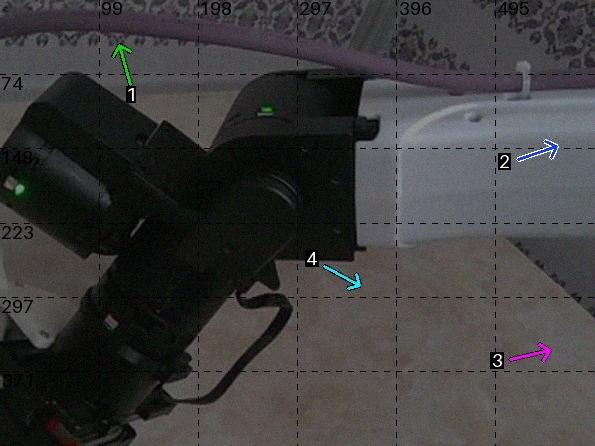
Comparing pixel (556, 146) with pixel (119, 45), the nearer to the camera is pixel (556, 146).
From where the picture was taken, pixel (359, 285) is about 65.5 cm away.
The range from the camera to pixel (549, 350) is 69.4 cm.
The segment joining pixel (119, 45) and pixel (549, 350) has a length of 55.9 cm.
